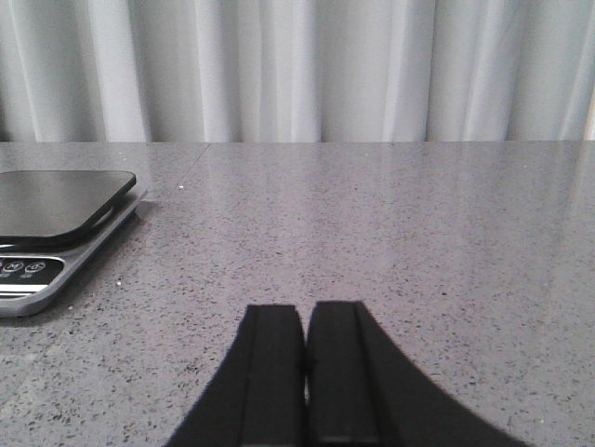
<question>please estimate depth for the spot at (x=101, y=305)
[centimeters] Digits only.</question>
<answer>30</answer>
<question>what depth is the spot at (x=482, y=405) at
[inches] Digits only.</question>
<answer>9</answer>
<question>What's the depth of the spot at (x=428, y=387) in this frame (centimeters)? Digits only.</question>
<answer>7</answer>
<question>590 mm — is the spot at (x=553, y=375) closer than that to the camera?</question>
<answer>yes</answer>
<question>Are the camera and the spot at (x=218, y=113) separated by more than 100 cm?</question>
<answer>no</answer>
